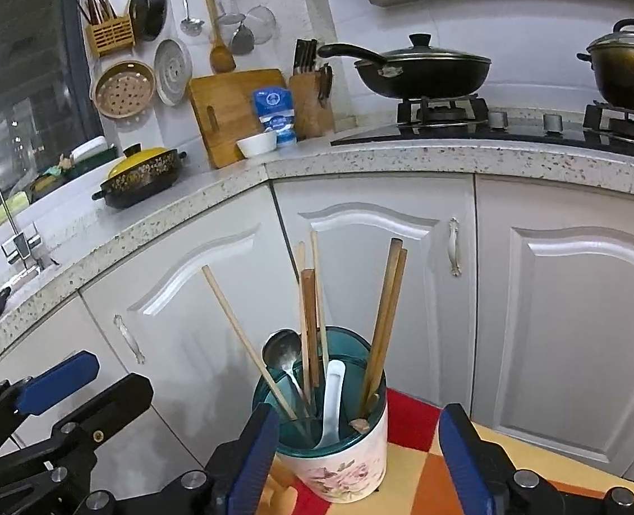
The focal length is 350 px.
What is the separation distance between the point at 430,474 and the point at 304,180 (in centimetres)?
57.6

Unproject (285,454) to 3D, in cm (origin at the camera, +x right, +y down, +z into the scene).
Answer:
(-2.7, 14.9, 23.4)

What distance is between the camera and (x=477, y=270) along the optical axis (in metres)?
0.545

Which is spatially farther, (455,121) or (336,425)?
(455,121)

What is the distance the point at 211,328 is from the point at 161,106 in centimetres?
79.9

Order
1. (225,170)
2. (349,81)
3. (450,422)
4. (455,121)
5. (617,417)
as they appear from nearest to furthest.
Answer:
1. (450,422)
2. (617,417)
3. (455,121)
4. (225,170)
5. (349,81)

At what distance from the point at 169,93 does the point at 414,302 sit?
937 mm

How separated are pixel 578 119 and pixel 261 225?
88.6 cm

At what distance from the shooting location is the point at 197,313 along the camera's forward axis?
661 millimetres

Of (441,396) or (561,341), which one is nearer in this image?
(561,341)

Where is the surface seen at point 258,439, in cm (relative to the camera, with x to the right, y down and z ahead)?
(-1.9, 5.5, 9.5)

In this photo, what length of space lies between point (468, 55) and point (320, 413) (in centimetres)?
71.2

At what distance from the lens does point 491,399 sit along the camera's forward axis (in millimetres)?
641

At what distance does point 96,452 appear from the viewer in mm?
478

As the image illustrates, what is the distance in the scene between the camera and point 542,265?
459 millimetres

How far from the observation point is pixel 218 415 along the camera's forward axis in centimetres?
70.8

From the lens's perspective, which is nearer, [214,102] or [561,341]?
[561,341]

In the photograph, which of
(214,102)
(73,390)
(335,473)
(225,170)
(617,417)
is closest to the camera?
(73,390)

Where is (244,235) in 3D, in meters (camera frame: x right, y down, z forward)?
(-0.156, -0.049, 0.735)

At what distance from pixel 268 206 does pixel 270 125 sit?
1.114ft

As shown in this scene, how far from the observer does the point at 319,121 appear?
1.015 meters

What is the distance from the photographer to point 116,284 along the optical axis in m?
0.526

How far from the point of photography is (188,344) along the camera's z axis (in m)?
0.646
